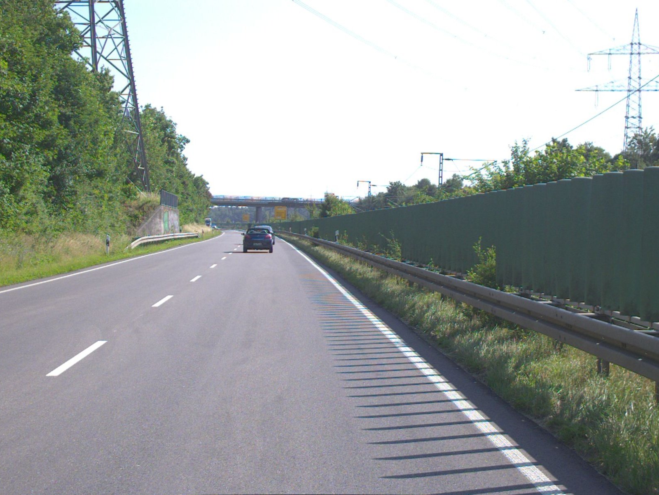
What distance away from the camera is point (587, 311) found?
44.7 feet

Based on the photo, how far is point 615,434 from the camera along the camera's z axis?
9764 millimetres

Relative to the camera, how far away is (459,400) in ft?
40.9

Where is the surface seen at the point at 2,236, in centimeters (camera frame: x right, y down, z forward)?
(-1119, -38, 4814)

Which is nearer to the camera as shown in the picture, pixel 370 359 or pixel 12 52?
pixel 370 359

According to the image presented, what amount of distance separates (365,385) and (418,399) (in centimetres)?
122

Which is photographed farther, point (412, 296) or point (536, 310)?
point (412, 296)

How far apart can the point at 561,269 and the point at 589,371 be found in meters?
2.05

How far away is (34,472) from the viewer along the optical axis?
28.8 ft

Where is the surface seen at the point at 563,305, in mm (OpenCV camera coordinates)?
(2426, 596, 14711)

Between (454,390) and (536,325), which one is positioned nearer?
(454,390)

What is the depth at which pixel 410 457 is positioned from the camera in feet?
30.6

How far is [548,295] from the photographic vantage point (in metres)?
15.6

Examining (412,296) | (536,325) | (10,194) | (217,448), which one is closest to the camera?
(217,448)

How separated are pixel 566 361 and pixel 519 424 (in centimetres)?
322

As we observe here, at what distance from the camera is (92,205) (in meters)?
70.4

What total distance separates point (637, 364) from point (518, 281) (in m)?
7.31

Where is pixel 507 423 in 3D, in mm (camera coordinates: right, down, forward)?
(1389, 1362, 11060)

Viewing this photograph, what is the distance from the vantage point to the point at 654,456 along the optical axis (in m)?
8.78

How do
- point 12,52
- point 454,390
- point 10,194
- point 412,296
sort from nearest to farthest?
point 454,390
point 412,296
point 12,52
point 10,194

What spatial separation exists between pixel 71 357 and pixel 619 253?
6.74 metres

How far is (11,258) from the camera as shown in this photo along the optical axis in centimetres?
4402

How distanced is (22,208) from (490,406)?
4473 cm
